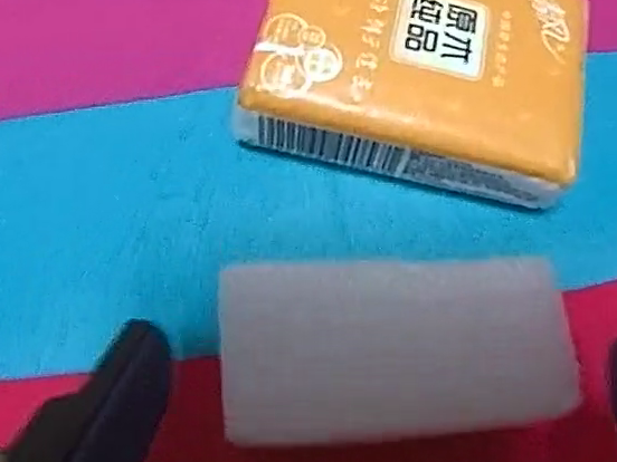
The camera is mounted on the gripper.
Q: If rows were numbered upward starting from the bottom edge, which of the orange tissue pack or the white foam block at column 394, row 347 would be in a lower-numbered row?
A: The white foam block
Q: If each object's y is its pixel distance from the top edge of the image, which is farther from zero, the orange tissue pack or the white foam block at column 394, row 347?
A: The white foam block
